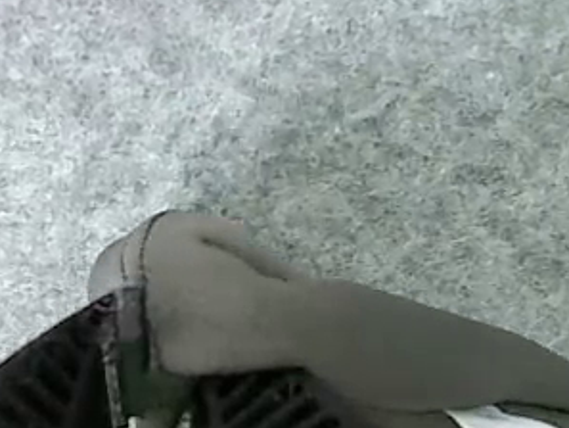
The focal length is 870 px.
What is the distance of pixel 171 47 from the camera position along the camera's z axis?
182 mm

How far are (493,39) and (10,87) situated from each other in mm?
103

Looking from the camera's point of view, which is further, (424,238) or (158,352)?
(424,238)

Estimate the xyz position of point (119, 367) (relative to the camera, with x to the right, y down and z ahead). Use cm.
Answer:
(-2.2, 2.1, 11.8)

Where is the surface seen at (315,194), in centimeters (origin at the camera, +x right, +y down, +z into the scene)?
(0.7, -0.4, 19.3)

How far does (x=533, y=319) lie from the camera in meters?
0.206

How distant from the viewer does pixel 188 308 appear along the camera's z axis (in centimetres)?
12.7

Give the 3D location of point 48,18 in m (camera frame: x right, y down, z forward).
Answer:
(-0.049, -0.041, 0.178)

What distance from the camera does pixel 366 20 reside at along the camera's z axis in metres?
0.184

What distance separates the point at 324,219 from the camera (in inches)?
7.69

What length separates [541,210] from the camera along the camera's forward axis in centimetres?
19.9

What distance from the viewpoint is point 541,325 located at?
0.207 m

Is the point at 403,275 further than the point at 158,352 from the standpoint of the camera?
Yes

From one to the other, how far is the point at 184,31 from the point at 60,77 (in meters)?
0.029

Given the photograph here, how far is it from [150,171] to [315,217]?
3.8 centimetres

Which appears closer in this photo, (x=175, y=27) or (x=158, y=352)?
(x=158, y=352)

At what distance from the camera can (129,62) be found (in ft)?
0.596

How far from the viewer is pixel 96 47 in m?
0.180

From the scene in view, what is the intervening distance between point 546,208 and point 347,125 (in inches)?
1.88

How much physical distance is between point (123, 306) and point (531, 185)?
0.107m

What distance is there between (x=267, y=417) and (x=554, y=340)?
4.78 inches
